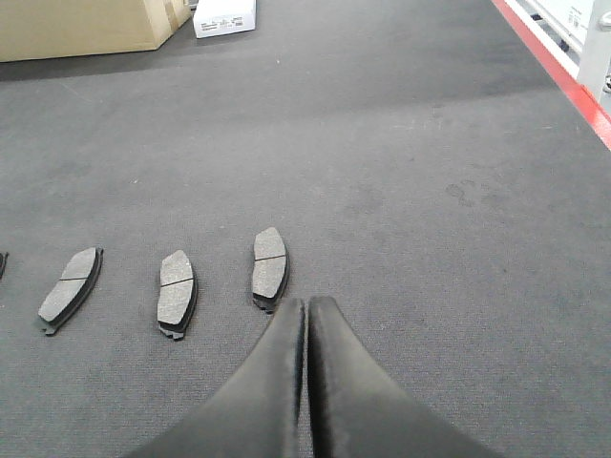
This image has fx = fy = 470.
Q: Estimate the true distance between the point at 453,78 and the point at 192,122.
A: 43 cm
Q: Estimate the true distance between the point at 312,234 and the point at 263,107.
A: 34 cm
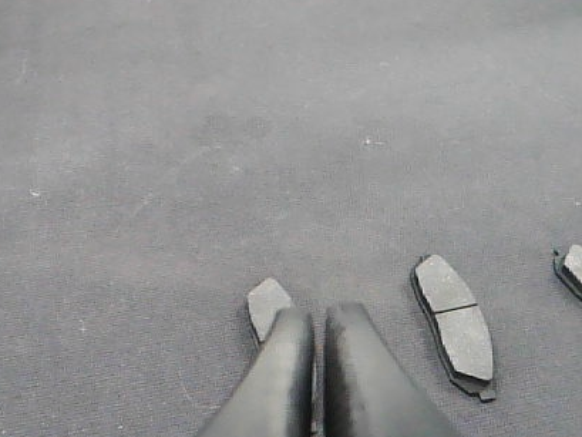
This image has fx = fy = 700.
Q: Estimate the true distance between the point at 481,13 and the point at 2,339.
A: 58 cm
Q: Estimate the true distance between the point at 285,43 and the point at 329,47.
A: 5 cm
